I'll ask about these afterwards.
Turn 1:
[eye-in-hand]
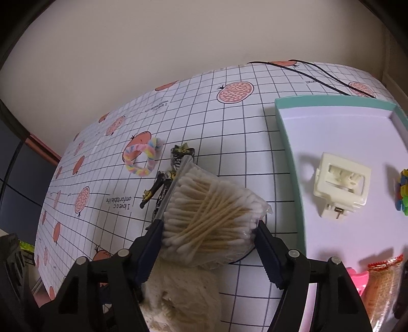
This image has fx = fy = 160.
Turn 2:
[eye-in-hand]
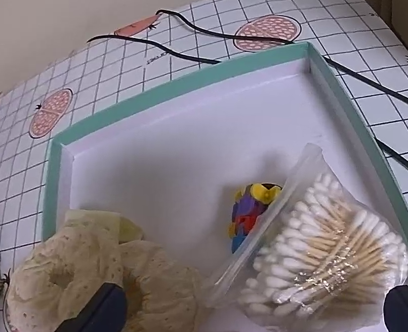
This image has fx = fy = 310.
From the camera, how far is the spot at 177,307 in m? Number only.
0.146

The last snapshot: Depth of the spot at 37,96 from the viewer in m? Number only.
0.372

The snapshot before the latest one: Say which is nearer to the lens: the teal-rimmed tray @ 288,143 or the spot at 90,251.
teal-rimmed tray @ 288,143

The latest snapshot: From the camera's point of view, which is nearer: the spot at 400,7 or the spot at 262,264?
spot at 262,264

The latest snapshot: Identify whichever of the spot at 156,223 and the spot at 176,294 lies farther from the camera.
spot at 156,223

